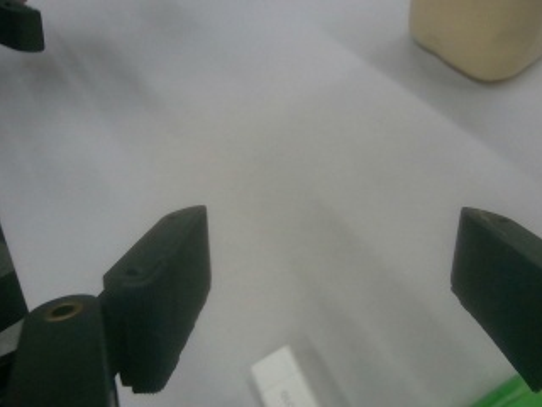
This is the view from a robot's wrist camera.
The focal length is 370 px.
### Give me the direct distance from pixel (537, 134) to the white eraser seen at (285, 382).
(A) 19.6cm
(B) 38.3cm
(A)

### Work out how far the white eraser seen at (285, 382) is from the camera's viewpoint.
(A) 25.6cm
(B) 14.7cm
(C) 44.4cm
(D) 8.5cm
(B)

### In this picture, how far from the camera is pixel (212, 377)?
(A) 17.3cm
(B) 156.9cm
(C) 75.2cm
(D) 36.0cm
(A)

### In this picture, how far from the camera is pixel (199, 248)?
(A) 2.2cm
(B) 9.3cm
(C) 4.6cm
(B)

### Seen from the camera, which is farther off, pixel (183, 245) or pixel (354, 270)?
(A) pixel (183, 245)
(B) pixel (354, 270)
(B)

### Tell me the distance between the camera and pixel (254, 100).
(A) 25.2cm
(B) 36.1cm
(A)

### For this image, determine the depth of pixel (537, 134).
(A) 20.3cm
(B) 43.9cm
(A)

### How far is pixel (183, 245) to pixel (212, 377)?
(A) 11.5cm
(B) 25.1cm
(A)

